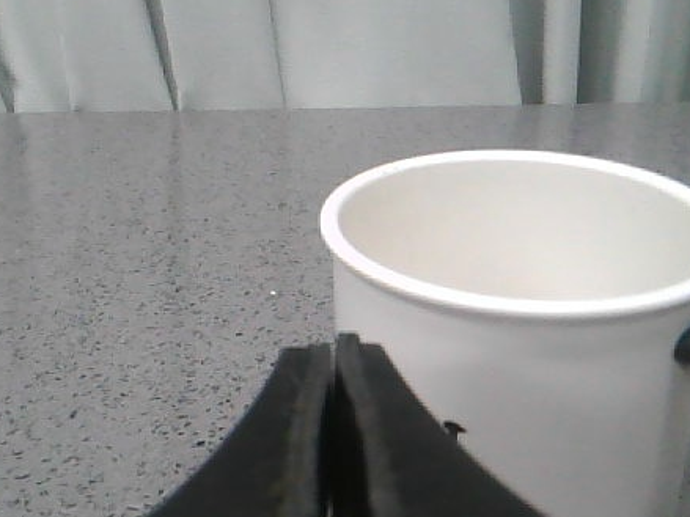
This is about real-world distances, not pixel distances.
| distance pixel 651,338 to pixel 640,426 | 2.3 centimeters |
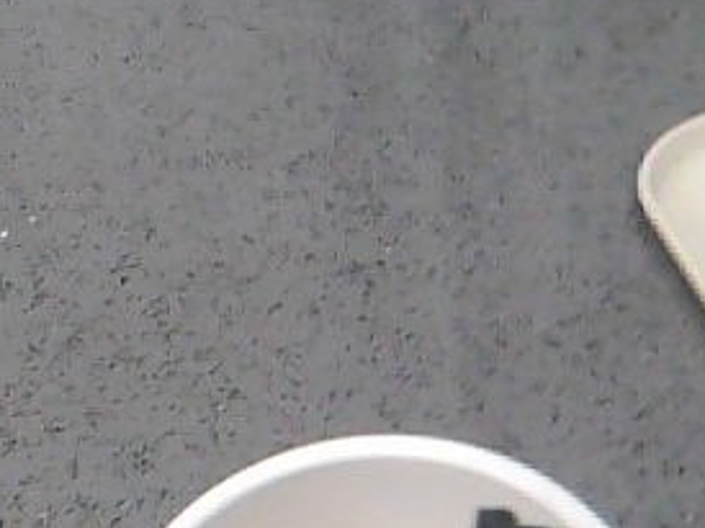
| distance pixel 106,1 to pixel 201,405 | 25.4 centimeters |
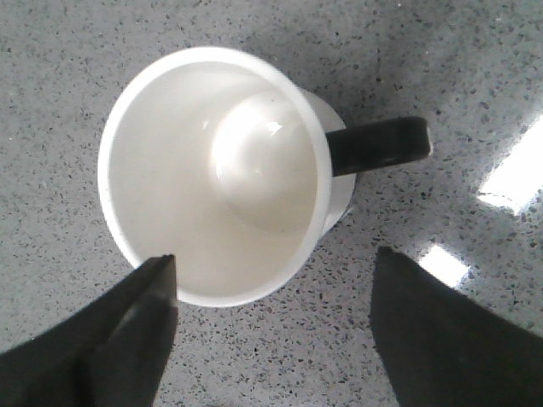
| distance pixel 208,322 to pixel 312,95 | 14.9 centimeters |
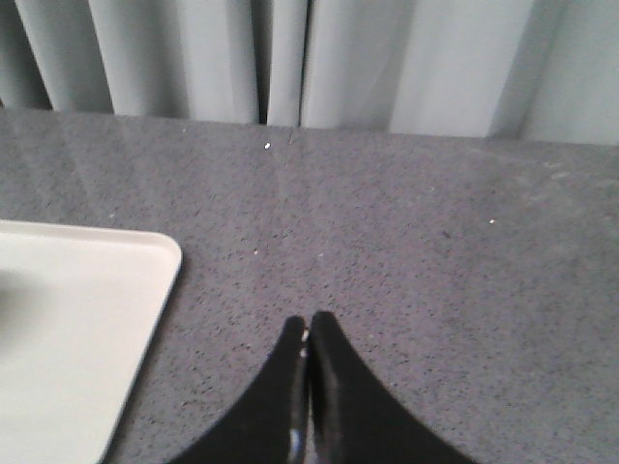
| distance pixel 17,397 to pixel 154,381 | 8.6 centimeters |
